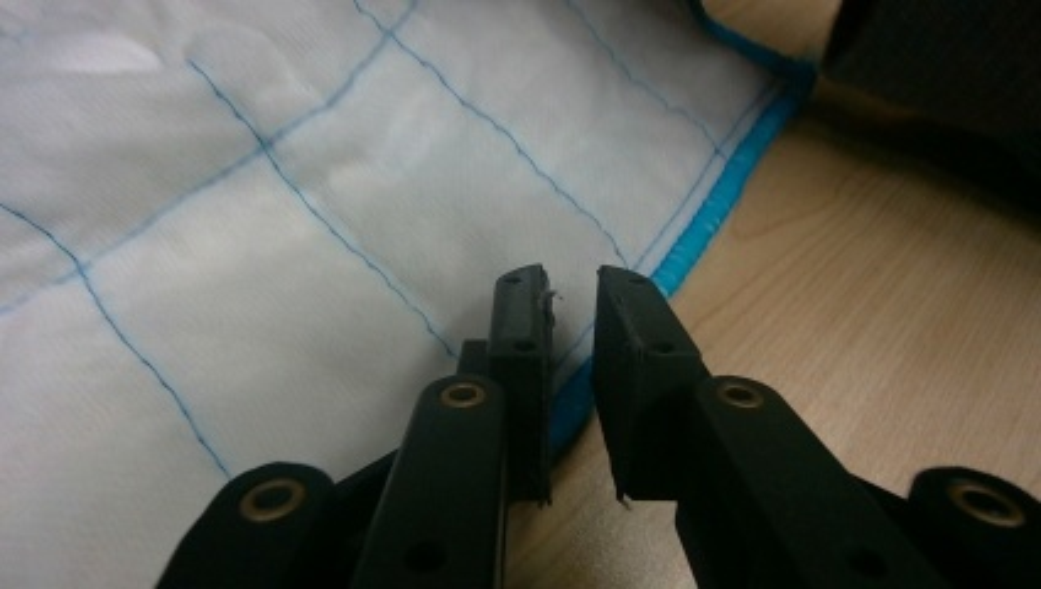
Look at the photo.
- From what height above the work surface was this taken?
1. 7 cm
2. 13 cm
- 2
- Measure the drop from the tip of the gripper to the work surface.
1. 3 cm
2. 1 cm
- 1
